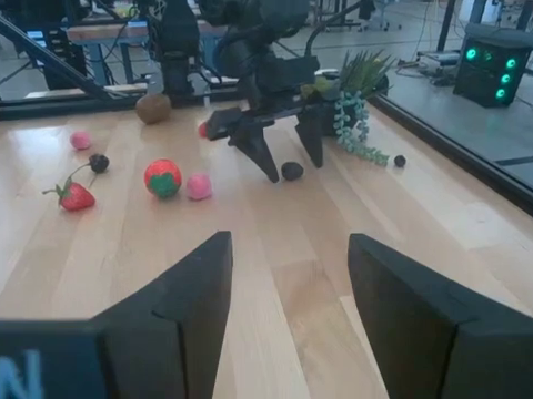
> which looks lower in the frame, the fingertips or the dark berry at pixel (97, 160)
the fingertips
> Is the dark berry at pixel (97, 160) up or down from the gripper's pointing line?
down
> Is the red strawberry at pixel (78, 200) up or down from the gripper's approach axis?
down
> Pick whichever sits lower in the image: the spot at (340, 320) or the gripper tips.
the spot at (340, 320)
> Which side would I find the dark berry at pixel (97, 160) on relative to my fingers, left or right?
left
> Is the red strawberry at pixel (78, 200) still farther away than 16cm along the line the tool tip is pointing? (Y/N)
Y
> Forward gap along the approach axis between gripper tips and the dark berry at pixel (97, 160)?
36.1cm
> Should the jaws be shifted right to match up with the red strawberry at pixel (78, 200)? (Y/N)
N
